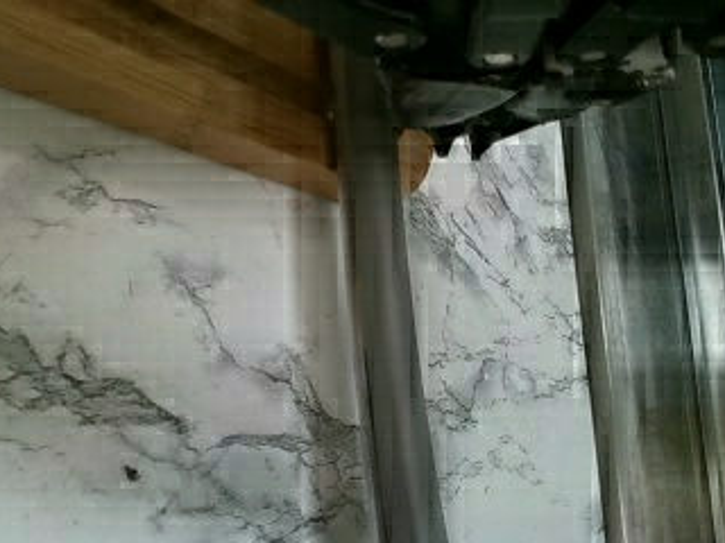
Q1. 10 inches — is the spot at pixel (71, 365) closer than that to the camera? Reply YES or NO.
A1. YES

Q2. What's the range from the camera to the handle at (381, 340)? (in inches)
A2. 7.0 inches

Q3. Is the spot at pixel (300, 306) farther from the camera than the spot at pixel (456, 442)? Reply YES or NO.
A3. NO

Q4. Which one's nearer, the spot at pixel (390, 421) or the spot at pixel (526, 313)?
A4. the spot at pixel (390, 421)

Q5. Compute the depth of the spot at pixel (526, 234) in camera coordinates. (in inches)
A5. 11.5 inches

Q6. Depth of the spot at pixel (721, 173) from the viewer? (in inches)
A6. 12.1 inches

